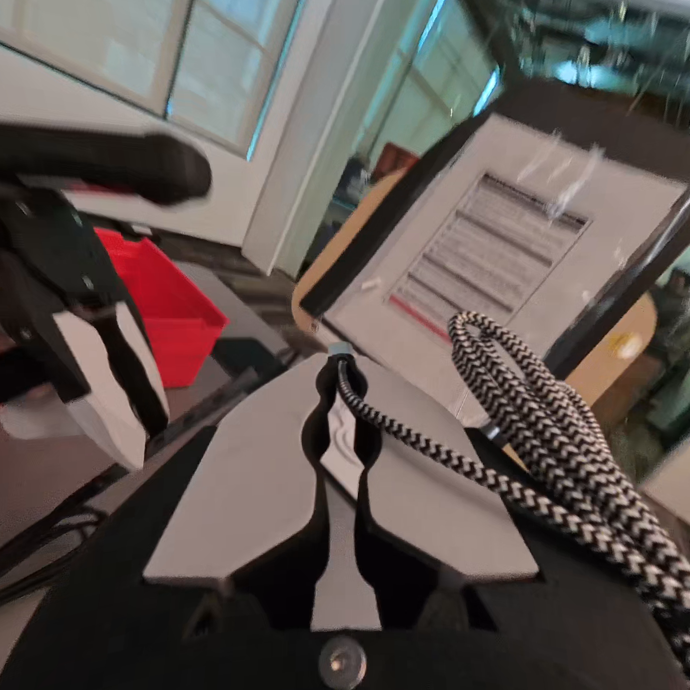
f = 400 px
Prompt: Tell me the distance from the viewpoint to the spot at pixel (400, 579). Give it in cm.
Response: around 6.6 centimeters

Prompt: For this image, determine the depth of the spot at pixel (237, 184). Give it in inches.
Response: around 134.9 inches

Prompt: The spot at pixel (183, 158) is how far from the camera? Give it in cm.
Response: around 19.4 centimeters

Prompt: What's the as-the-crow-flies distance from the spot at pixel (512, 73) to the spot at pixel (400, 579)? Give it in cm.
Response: around 630.9 centimeters

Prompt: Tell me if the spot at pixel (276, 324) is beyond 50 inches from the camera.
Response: yes

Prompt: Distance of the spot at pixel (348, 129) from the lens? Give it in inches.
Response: around 138.1 inches

